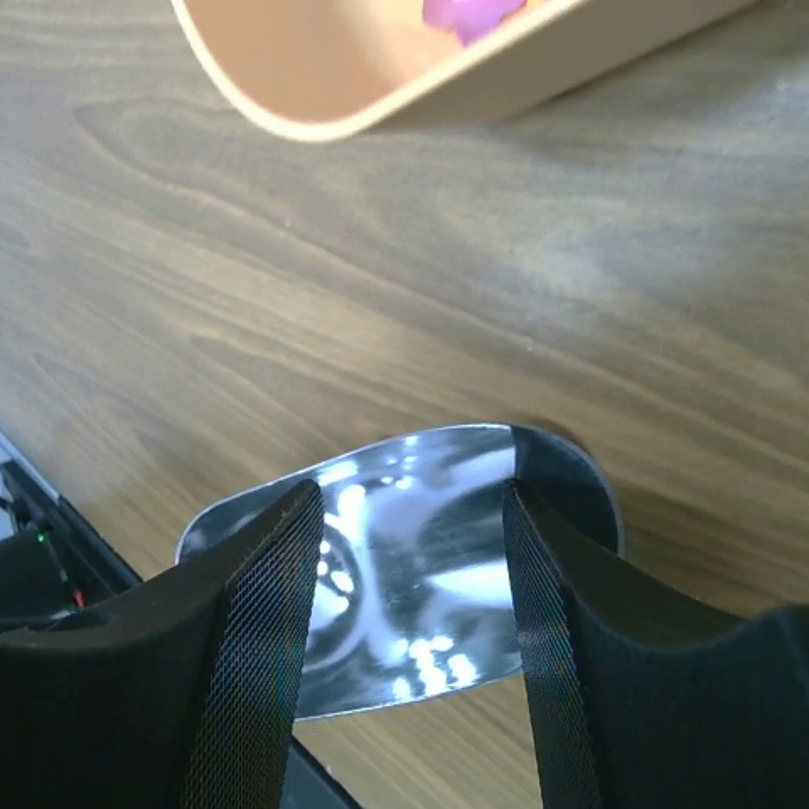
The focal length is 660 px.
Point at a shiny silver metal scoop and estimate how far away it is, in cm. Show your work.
Location: (412, 622)
Edge pixels: (368, 446), (449, 691)
Size in pixels = √((449 − 368)² + (691 − 446)²) = 258 px
Real size ≈ 6.3 cm
Depth = focal length × real size / size in pixels = 660 × 6.3 / 258 = 16.1 cm
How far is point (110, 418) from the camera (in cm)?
32.4
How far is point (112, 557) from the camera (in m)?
0.402
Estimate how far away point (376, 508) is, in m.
0.157
